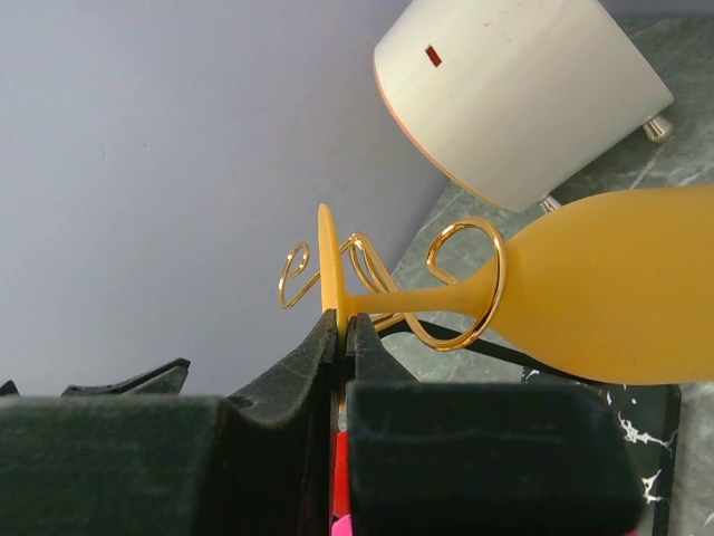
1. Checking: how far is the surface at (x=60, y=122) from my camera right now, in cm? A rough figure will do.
53 centimetres.
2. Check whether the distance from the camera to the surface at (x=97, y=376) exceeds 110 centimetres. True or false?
false
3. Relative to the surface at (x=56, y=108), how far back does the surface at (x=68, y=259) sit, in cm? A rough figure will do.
Approximately 8 centimetres.
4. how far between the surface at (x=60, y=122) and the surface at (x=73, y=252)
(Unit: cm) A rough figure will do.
Best guess: 18 centimetres.
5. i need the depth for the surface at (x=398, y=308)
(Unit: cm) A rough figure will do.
Depth: 16 centimetres.
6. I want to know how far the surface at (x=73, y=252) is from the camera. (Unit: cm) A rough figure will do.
The depth is 60 centimetres.
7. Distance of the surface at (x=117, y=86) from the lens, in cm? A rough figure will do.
Approximately 53 centimetres.
